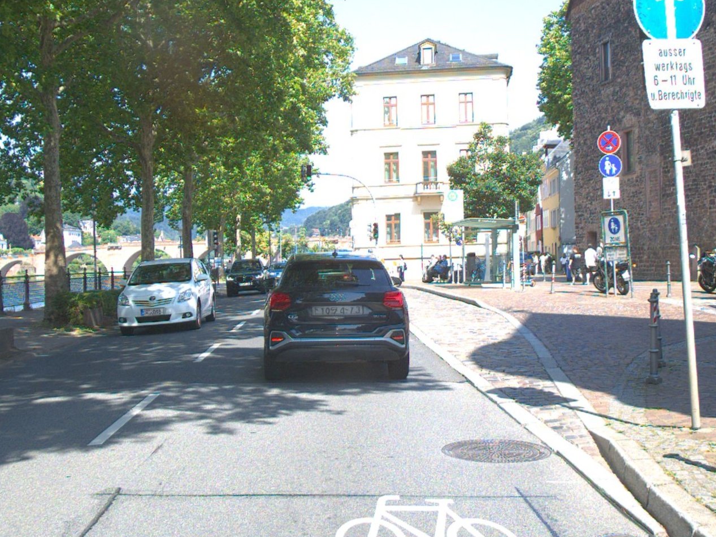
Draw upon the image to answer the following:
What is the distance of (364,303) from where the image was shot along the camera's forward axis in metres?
10.4

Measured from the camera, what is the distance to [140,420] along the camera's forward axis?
8415mm

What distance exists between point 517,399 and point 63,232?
54.5ft

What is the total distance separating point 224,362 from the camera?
13088 mm

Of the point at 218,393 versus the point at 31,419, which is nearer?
the point at 31,419

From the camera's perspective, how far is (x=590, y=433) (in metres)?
7.44

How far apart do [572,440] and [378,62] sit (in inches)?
2406

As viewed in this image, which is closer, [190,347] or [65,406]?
[65,406]

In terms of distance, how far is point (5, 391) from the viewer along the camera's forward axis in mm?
11700

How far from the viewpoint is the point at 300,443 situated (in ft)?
24.5

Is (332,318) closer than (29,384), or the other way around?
(332,318)

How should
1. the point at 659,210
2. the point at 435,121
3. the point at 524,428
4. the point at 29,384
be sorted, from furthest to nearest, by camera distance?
the point at 435,121 > the point at 659,210 > the point at 29,384 > the point at 524,428

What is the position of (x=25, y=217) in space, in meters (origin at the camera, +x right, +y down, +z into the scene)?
(-13.11, -1.92, 35.73)

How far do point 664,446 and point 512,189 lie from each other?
33.7 metres

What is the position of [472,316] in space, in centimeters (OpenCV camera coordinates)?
(247, 100, 1979)

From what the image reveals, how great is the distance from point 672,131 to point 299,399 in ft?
114

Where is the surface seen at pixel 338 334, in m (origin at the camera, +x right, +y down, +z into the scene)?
(-0.22, 0.71, 10.29)

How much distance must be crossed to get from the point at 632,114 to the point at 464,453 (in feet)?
132

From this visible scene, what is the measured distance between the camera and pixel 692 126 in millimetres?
38765

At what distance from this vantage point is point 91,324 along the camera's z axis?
22.5m

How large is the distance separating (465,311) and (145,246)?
17.1 m

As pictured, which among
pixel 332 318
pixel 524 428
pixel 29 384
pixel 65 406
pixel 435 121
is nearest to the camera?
pixel 524 428

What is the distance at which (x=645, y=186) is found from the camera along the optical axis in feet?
141
